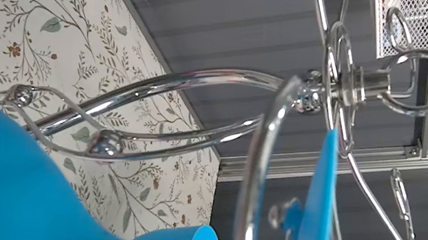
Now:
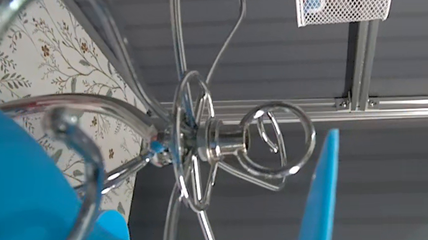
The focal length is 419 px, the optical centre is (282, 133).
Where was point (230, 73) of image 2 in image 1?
[299, 123]
